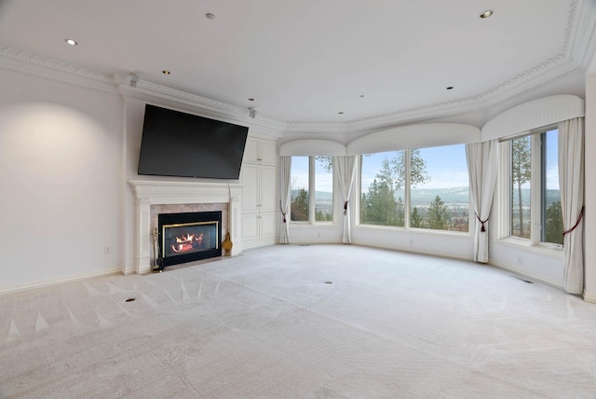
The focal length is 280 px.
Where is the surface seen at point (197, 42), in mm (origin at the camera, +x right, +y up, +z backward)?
(-1144, 1793, -3156)

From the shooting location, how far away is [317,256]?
5500 mm

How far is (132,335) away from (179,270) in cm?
209

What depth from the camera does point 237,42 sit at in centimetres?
315

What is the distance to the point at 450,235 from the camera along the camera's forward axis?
5.53 metres

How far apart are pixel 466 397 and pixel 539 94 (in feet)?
14.3

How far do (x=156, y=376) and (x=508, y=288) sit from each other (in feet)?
13.8

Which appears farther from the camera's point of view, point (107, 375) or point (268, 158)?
point (268, 158)

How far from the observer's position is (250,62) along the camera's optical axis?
3.65 metres

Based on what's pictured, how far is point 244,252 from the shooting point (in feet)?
19.6

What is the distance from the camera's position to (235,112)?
5613mm

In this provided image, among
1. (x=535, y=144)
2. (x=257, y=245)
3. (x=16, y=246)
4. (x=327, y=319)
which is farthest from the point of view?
(x=257, y=245)

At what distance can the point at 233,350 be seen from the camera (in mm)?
2244

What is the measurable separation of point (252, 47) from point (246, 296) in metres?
2.99

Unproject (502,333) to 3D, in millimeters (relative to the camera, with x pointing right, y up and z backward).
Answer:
(1859, -1215, -2512)

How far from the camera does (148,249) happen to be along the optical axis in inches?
176

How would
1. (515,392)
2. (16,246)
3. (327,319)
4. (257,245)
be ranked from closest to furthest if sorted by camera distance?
(515,392) → (327,319) → (16,246) → (257,245)

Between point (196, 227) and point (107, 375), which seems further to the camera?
point (196, 227)

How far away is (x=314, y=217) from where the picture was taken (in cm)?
708

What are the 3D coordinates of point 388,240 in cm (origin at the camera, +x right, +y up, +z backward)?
(209, -93, -635)

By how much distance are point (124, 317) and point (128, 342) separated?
0.59 m

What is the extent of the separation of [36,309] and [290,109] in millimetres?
4883

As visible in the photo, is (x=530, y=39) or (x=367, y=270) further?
(x=367, y=270)
